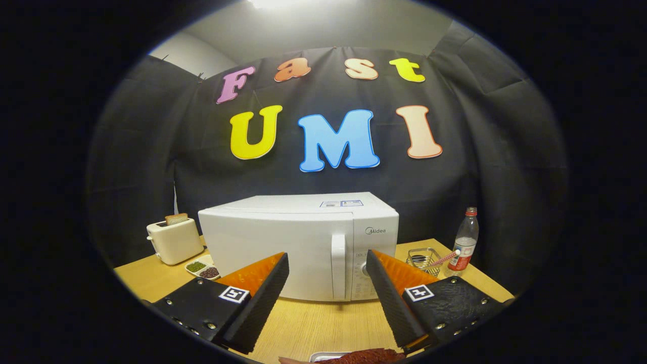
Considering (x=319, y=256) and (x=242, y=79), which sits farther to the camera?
(x=242, y=79)

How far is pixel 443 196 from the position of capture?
0.542m

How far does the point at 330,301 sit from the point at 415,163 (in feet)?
1.998

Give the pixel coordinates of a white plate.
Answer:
[323, 356]

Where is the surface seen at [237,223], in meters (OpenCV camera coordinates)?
(-0.161, 0.071, 0.256)

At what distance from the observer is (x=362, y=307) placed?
250 mm

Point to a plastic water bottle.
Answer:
(465, 242)

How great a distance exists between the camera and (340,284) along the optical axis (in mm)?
241

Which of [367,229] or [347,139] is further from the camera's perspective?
[347,139]

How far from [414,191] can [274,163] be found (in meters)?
0.607

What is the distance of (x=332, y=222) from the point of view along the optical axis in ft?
0.782

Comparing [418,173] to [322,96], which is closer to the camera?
[418,173]

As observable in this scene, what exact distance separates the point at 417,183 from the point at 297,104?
27.00 inches

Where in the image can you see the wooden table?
(323, 323)

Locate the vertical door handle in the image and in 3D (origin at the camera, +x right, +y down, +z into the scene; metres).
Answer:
(338,265), at (0.015, 0.136, 0.229)

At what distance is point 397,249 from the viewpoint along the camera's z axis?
52.6cm

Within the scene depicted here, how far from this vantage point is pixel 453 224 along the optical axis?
53.3cm

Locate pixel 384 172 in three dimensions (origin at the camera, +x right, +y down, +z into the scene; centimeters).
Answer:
(22.1, -7.3, 63.1)

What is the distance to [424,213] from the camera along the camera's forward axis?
22.34 inches

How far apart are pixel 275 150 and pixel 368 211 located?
60.5 cm

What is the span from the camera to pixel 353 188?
25.96 inches

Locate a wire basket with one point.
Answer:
[423,257]

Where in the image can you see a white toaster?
(175, 240)
